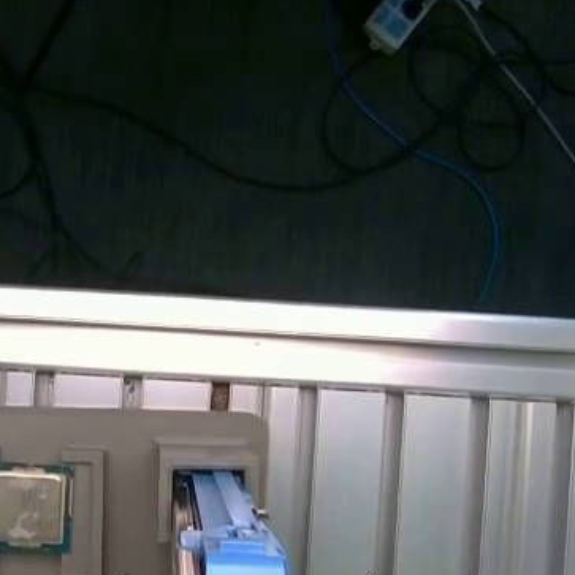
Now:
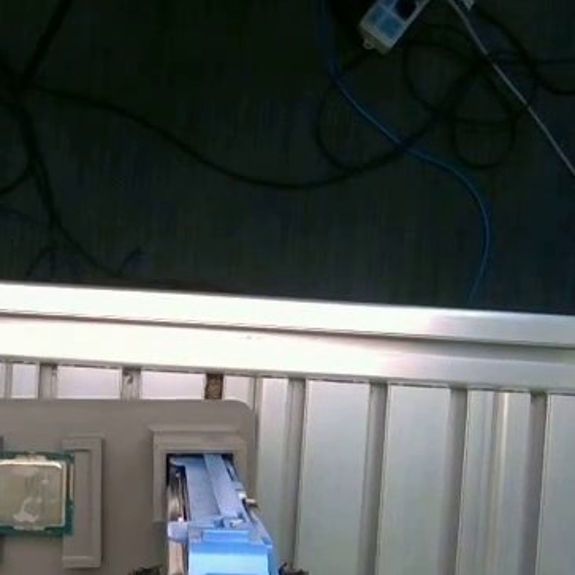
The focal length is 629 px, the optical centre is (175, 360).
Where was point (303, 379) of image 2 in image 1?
[314, 387]
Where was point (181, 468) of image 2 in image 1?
[188, 477]
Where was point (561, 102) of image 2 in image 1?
[571, 103]
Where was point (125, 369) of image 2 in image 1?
[126, 378]
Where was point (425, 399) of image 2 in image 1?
[444, 409]
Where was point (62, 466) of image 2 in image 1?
[61, 480]
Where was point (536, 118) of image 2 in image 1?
[545, 119]
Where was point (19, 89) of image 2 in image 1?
[21, 91]
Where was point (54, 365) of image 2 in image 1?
[51, 372]
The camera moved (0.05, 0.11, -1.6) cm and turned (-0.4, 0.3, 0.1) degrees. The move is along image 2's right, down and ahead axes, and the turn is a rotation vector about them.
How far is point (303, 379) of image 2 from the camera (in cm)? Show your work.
In image 1: (314, 387)
Lens distortion: small
Corrected for the turn = (314, 387) rotated by (0.4, -0.3, -0.1) degrees = (311, 382)
Disparity in x = 311 - 303 = 8 px, too small to triangulate
Depth by eye ≈ 30.2 cm
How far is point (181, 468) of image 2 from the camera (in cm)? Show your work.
In image 1: (188, 477)
Lens distortion: small
Corrected for the turn = (188, 477) rotated by (0.4, -0.3, -0.1) degrees = (185, 472)
Disparity in x = 185 - 181 = 4 px, too small to triangulate
Depth by eye ≈ 22.5 cm
